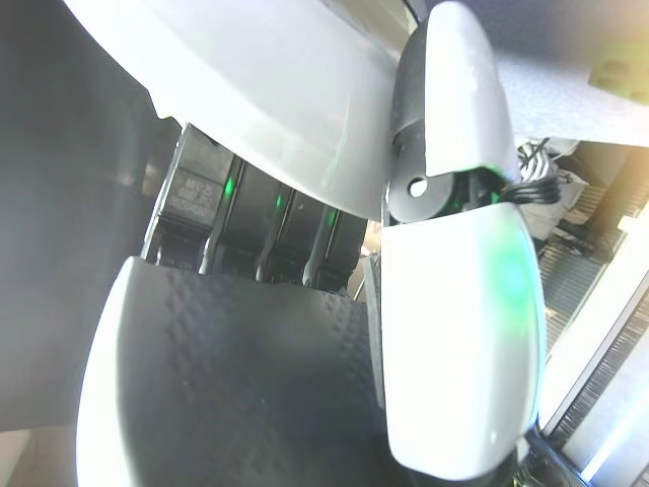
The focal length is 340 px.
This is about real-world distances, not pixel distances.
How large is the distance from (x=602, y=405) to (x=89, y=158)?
0.957m

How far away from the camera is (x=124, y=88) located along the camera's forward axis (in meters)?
0.669

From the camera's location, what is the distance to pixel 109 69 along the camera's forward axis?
2.114 ft

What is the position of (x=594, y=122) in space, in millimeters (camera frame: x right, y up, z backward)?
(199, 111, -249)

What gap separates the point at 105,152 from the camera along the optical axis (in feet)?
2.253

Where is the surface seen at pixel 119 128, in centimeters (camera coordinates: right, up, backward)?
(-44.9, 29.0, -68.8)

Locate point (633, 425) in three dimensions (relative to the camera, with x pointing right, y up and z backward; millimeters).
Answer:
(343, -182, -370)

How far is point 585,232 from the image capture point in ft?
5.099

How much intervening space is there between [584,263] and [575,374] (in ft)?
4.688

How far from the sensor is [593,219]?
1.532 metres

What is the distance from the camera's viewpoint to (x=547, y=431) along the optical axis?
1.482 ft

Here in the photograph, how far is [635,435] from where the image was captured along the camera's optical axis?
36.7cm

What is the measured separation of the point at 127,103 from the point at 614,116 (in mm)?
806

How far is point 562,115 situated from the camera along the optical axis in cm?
25.5

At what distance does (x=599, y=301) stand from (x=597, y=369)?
0.337 feet

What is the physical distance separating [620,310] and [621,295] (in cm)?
2.4

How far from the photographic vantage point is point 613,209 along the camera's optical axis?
1.464 meters
